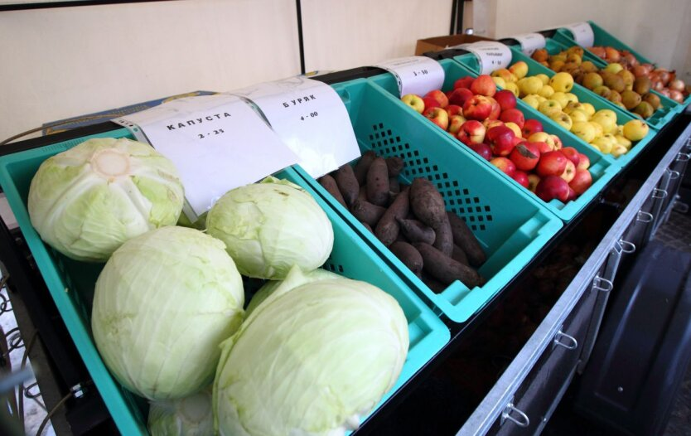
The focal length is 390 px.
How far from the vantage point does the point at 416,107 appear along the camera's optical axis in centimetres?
158

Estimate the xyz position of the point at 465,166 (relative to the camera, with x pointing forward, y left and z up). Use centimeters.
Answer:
(135, -42, 18)

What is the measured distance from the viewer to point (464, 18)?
4688mm

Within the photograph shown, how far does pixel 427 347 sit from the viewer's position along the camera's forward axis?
76cm

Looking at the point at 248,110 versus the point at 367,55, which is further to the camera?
the point at 367,55

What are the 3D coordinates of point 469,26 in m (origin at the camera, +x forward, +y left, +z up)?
(4.64, -1.49, 2.30)

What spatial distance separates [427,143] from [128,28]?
7.45 ft

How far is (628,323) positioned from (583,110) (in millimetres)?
1185

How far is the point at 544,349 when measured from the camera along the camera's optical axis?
921 mm

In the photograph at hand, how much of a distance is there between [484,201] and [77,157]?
115 centimetres

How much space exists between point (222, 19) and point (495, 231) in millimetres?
2621

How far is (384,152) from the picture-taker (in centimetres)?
154

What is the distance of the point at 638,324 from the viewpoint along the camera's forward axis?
131 centimetres

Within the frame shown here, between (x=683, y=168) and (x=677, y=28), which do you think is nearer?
(x=683, y=168)

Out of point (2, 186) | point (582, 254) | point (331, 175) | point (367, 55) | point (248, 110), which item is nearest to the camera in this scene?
point (2, 186)

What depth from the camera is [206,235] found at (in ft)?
2.26

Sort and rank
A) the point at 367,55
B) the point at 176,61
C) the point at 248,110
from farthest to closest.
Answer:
the point at 367,55, the point at 176,61, the point at 248,110

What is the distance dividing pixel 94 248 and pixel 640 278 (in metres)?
1.66

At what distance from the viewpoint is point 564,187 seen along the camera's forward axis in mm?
1412

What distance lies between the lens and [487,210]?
132 cm

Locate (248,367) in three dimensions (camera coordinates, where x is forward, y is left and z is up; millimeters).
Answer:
(535, 133, -207)

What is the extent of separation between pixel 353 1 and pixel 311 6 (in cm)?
50
